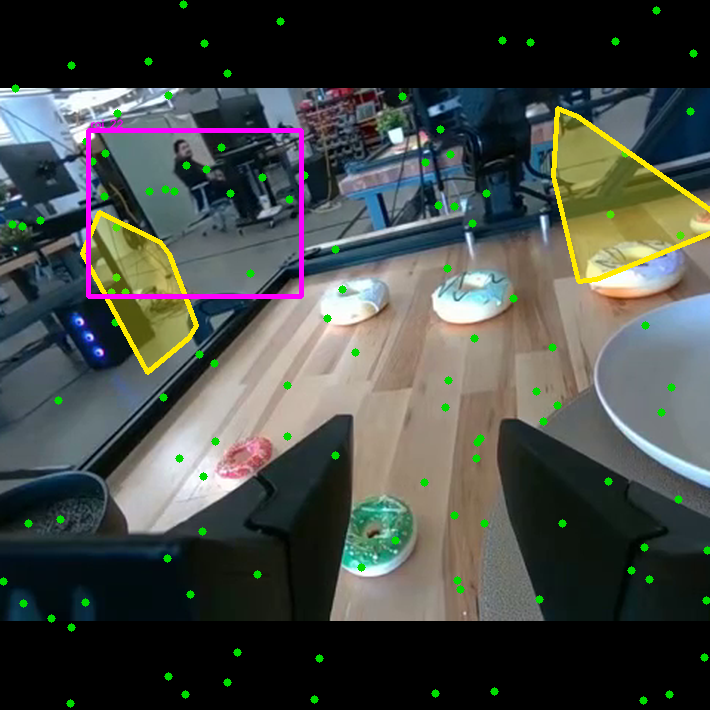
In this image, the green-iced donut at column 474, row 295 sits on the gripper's right.
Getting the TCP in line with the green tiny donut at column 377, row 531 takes 19 mm to the left and 127 mm down.
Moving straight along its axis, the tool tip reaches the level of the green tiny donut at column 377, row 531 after 123 mm.
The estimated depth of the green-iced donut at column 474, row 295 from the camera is 487 mm.
